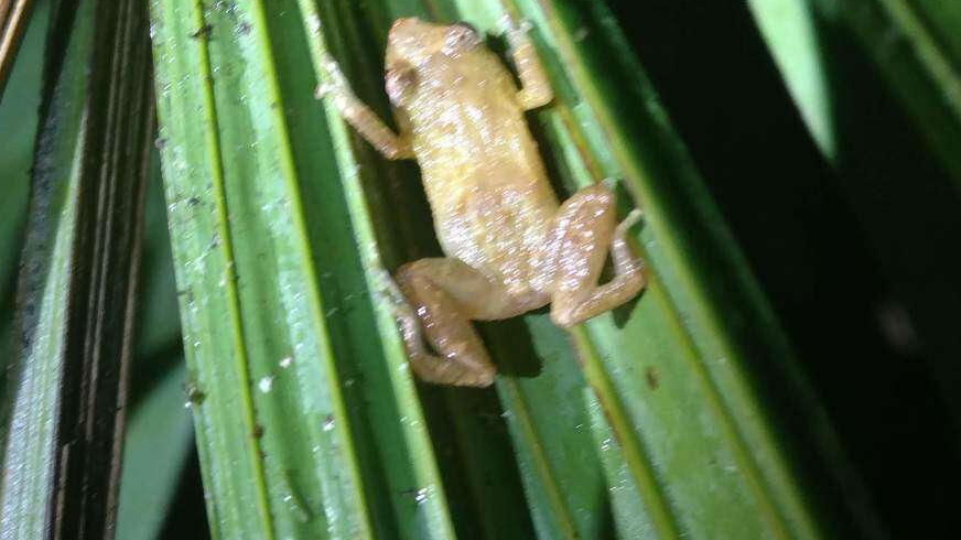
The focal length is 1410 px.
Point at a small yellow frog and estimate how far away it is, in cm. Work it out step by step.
Pixel: (486, 201)
Edge pixels: (423, 20), (495, 377)
Size in pixels = sqrt((495 - 423)**2 + (377 - 20)**2) = 364 px
Actual size ~ 2.5 cm
Depth = focal length * actual size / size in pixels = 1410 * 2.5 / 364 = 9.7 cm
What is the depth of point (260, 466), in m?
0.09
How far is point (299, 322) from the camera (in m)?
0.09
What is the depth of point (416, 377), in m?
0.09
